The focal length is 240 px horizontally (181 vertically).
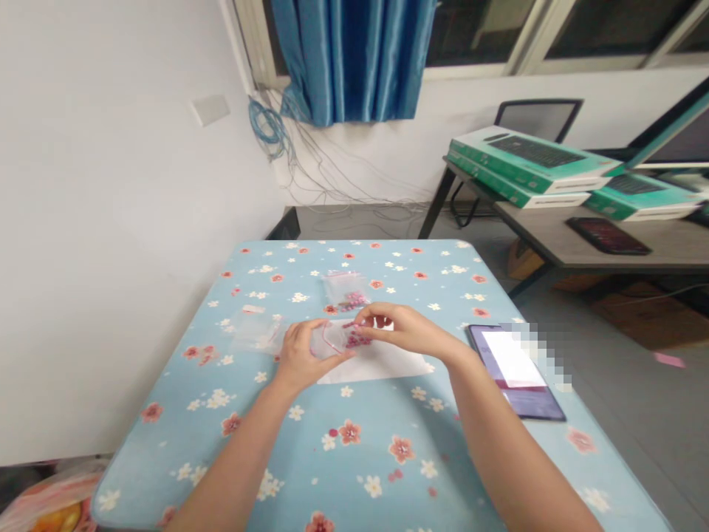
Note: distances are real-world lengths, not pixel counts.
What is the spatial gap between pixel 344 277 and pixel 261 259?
223mm

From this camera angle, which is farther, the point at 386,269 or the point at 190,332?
the point at 386,269

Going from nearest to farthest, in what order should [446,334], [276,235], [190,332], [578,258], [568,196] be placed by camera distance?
1. [446,334]
2. [190,332]
3. [578,258]
4. [568,196]
5. [276,235]

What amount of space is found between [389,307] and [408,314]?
2.5cm

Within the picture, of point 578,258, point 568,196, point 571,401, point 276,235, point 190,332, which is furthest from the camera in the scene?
point 276,235

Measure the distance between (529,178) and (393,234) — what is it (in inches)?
42.00

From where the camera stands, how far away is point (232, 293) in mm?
466

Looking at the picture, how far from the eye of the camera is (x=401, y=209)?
2070 mm

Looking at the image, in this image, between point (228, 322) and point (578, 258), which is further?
point (578, 258)

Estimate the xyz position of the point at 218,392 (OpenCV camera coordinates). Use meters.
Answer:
(-0.199, 0.246, 0.322)

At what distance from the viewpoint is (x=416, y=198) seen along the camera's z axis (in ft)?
7.140

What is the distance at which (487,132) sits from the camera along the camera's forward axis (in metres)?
0.875

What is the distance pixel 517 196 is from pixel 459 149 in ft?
1.290

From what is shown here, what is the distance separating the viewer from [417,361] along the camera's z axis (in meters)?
0.376

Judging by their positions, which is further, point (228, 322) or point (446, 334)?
point (228, 322)

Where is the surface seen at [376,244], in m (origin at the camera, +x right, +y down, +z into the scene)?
(0.054, -0.073, 0.611)

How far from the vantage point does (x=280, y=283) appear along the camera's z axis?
0.497 m

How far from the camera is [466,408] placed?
26.3 cm

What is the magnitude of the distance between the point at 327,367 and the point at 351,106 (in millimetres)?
1749

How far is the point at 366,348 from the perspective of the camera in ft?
1.270

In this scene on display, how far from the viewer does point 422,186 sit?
2073mm

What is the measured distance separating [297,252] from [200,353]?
0.337 m

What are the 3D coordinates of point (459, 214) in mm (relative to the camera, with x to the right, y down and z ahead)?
(858, -566, 2087)
